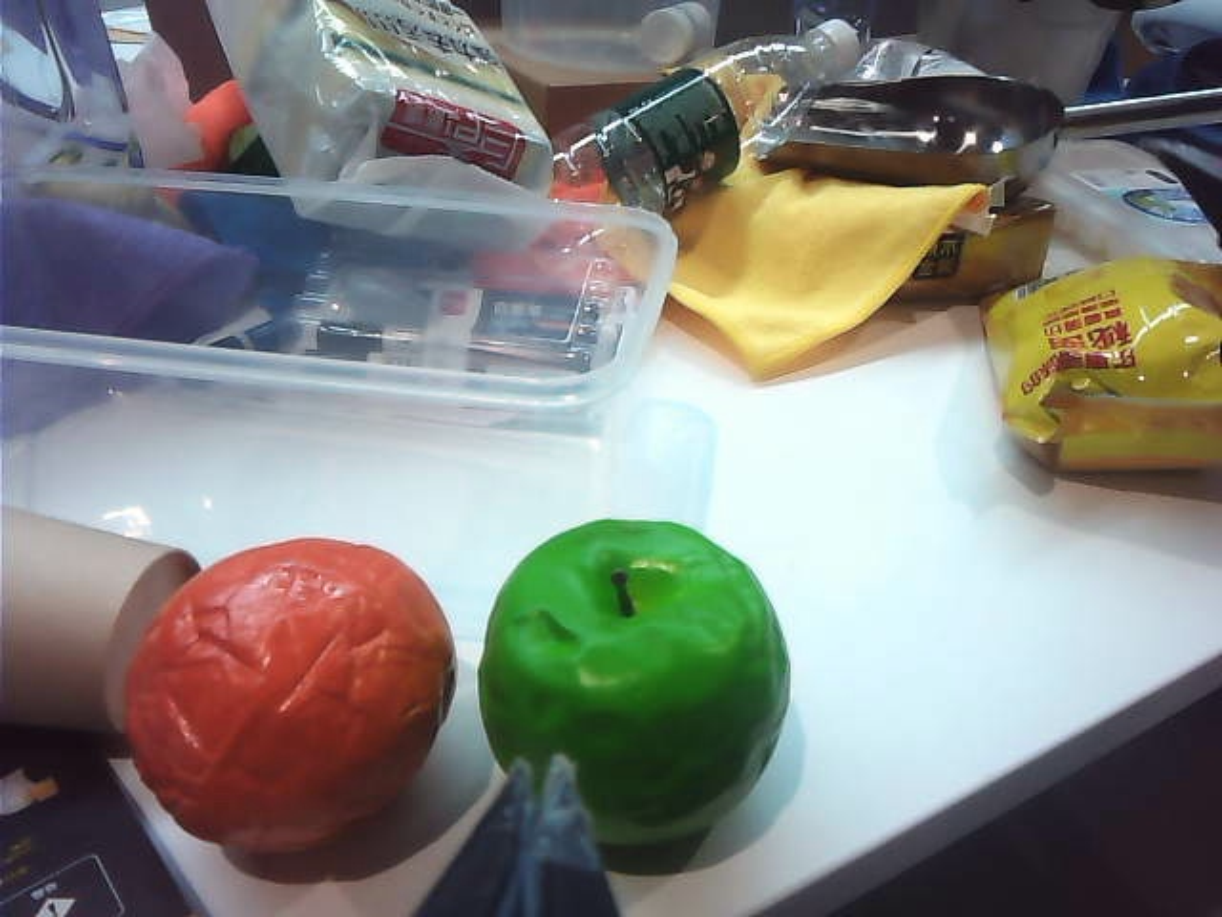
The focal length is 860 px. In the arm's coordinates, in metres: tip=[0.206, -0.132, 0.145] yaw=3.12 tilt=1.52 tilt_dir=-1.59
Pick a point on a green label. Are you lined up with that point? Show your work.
Green label: pixel (697, 125)
Going straight down, the gripper lands: below the picture
Error right in the picture ≈ 0.041 m
Error up in the picture ≈ 0.422 m
Picture right, in the arm's axes = (cos(yaw), sin(yaw)) = (cos(3.12), sin(3.12)) = (-1.000, 0.022)
Picture up, in the arm's axes = (-sin(yaw), cos(yaw)) = (-0.022, -1.000)
Move = error right × picture right + error up × picture up = 0.041 × (-1.000, 0.022) + 0.422 × (-0.022, -1.000) = (-0.050, -0.421) m
Goal = tip + move = (0.206, -0.132) + (-0.050, -0.421) = (0.156, -0.553) m
Length of the move = √((-0.050)² + (-0.421)²) = 0.424 m
Lined up (within 0.02 m)? 0.424 ≥ 0.02, so no
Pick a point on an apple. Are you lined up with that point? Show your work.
Apple: pixel (634, 673)
Going straight down, the gripper lands: below the picture
Error right in the picture ≈ 0.010 m
Error up in the picture ≈ 0.072 m
Picture right, in the arm's axes = (cos(yaw), sin(yaw)) = (cos(3.12), sin(3.12)) = (-1.000, 0.022)
Picture up, in the arm's axes = (-sin(yaw), cos(yaw)) = (-0.022, -1.000)
Move = error right × picture right + error up × picture up = 0.010 × (-1.000, 0.022) + 0.072 × (-0.022, -1.000) = (-0.012, -0.072) m
Goal = tip + move = (0.206, -0.132) + (-0.012, -0.072) = (0.194, -0.204) m
Length of the move = √((-0.012)² + (-0.072)²) = 0.073 m
Lined up (within 0.02 m)? 0.073 ≥ 0.02, so no
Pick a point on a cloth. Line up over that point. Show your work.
Cloth: pixel (802, 258)
Going straight down, the gripper lands: below the picture
Error right in the picture ≈ 0.100 m
Error up in the picture ≈ 0.392 m
Picture right, in the arm's axes = (cos(yaw), sin(yaw)) = (cos(3.12), sin(3.12)) = (-1.000, 0.022)
Picture up, in the arm's axes = (-sin(yaw), cos(yaw)) = (-0.022, -1.000)
Move = error right × picture right + error up × picture up = 0.100 × (-1.000, 0.022) + 0.392 × (-0.022, -1.000) = (-0.109, -0.390) m
Goal = tip + move = (0.206, -0.132) + (-0.109, -0.390) = (0.097, -0.522) m
Length of the move = √((-0.109)² + (-0.390)²) = 0.405 m
Lined up before the move (within 0.02 m)? 0.405 ≥ 0.02, so no
